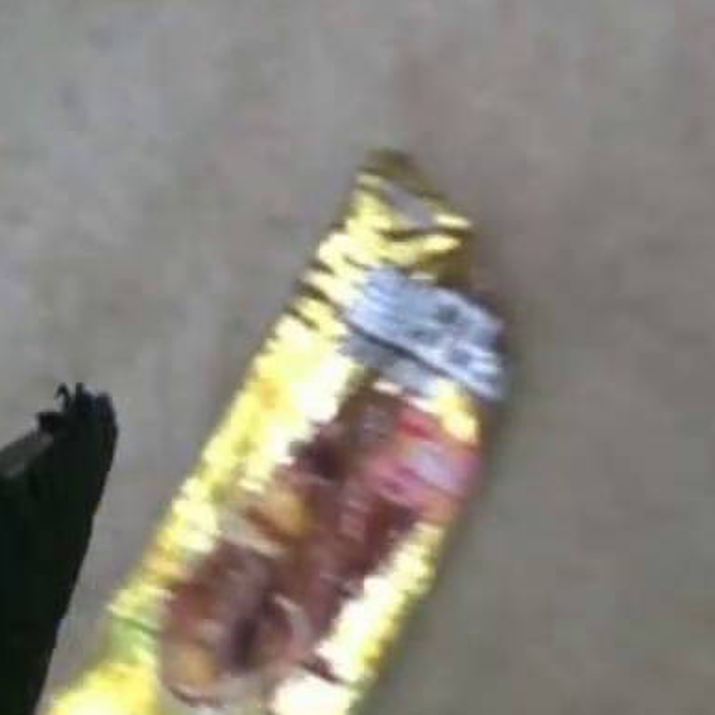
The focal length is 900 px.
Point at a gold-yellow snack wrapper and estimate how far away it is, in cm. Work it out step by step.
Location: (281, 557)
Edges: (159, 525), (383, 655)
Apparent size = √((383 - 159)² + (655 - 525)²) = 259 px
Actual size ≈ 7.6 cm
Distance = focal length · actual size / apparent size = 900 · 7.6 / 259 = 26.4 cm
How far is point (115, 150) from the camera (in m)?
0.321
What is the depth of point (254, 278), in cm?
29.5
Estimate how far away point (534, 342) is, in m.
0.262
